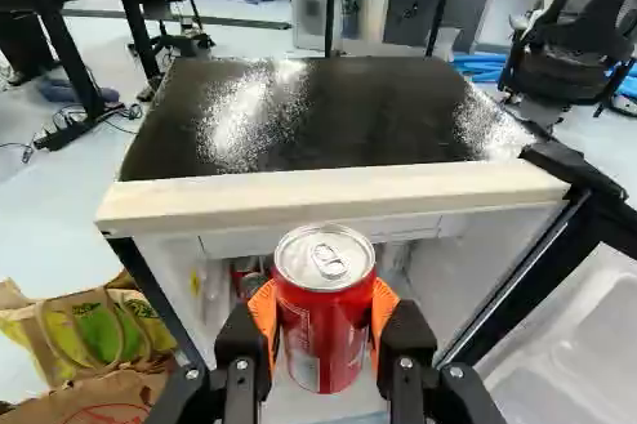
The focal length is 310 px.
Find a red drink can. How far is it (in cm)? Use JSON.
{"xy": [325, 320], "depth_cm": 15.9}
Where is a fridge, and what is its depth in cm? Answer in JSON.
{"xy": [323, 110], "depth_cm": 38.8}
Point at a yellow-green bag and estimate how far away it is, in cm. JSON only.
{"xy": [92, 334], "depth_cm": 83.6}
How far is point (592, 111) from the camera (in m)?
2.395
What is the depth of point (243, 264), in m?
0.579
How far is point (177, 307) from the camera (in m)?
0.341
